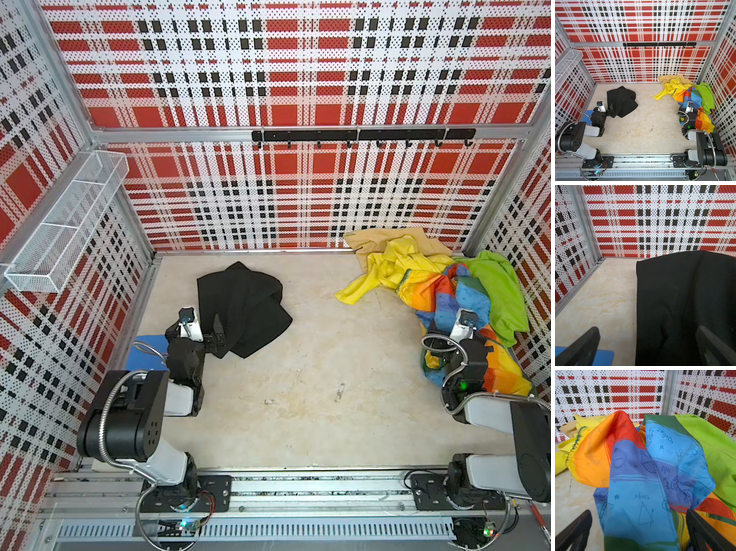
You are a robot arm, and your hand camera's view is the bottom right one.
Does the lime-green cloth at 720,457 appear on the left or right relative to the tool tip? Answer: right
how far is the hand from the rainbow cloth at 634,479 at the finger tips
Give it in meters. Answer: 0.032
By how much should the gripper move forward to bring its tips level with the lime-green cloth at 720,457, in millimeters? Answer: 92
